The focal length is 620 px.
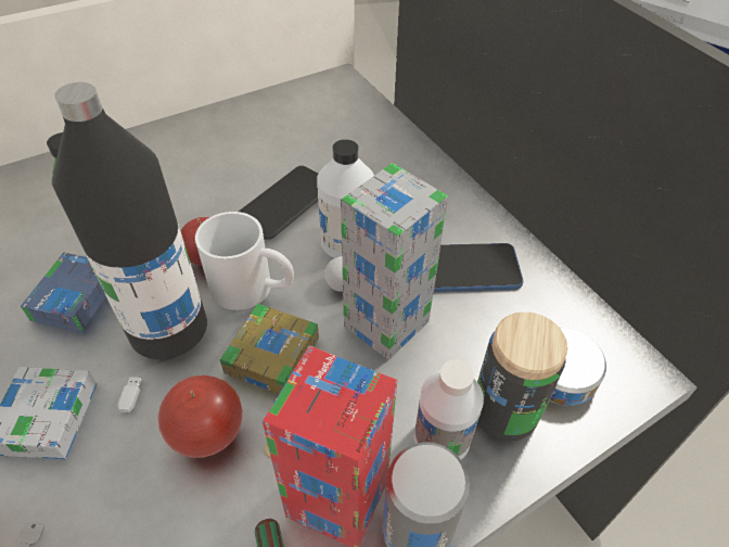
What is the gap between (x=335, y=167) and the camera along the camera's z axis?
28.04 inches

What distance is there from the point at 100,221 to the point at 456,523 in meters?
0.39

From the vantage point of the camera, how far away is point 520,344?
0.55 metres

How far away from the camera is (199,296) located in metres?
0.69

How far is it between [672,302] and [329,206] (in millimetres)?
482

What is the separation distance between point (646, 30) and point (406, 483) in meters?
0.57

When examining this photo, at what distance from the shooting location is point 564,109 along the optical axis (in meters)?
0.85

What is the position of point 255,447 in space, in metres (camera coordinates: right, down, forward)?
(-0.110, 0.176, 0.632)

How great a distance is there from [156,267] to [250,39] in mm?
524

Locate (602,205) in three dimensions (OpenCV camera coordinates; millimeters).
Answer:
(339, -96, 859)

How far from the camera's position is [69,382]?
0.65m

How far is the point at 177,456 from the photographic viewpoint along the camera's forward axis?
2.054ft

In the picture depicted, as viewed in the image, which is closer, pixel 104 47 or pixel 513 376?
pixel 513 376

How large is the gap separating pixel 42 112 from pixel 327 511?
2.296 ft

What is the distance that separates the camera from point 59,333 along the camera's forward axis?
0.72 meters

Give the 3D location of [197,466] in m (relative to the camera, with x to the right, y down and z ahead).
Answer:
(-0.164, 0.190, 0.619)

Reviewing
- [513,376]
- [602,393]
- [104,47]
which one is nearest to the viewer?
[513,376]

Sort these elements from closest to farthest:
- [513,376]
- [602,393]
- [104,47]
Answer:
[513,376], [602,393], [104,47]

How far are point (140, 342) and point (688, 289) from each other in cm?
67.4

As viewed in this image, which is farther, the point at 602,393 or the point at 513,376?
the point at 602,393

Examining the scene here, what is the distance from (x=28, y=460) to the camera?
0.62m

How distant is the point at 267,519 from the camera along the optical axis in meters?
0.57
